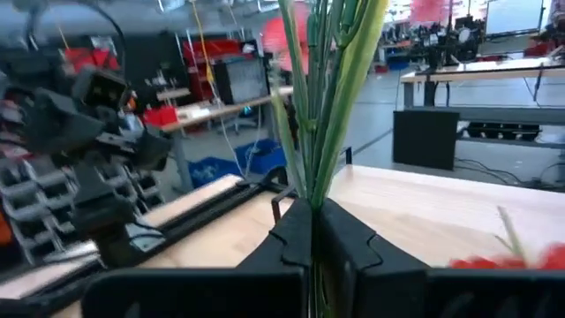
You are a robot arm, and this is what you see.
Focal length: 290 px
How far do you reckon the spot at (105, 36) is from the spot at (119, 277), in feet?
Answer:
approx. 16.4 ft
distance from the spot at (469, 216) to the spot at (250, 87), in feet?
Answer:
approx. 7.9 ft
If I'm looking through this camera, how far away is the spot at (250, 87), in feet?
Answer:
approx. 8.9 ft
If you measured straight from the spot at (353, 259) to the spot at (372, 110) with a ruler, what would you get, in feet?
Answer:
approx. 16.1 ft
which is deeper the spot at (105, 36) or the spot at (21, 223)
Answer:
the spot at (105, 36)
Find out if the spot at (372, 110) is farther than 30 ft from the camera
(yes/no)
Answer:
no
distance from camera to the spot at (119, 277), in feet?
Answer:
approx. 0.1 ft
